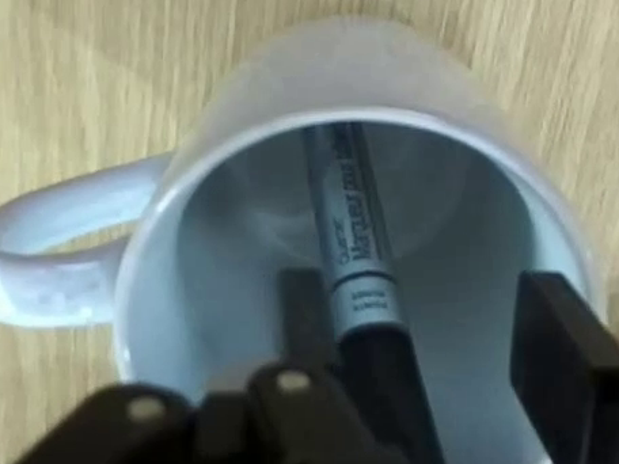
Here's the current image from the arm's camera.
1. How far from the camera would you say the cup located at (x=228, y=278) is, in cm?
25.4
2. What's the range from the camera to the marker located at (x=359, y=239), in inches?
8.8
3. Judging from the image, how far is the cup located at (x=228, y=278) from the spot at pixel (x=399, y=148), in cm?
6.6
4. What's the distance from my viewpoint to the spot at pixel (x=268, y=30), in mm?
287
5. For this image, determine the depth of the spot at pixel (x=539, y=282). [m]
0.161
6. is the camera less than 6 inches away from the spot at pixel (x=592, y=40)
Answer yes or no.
No
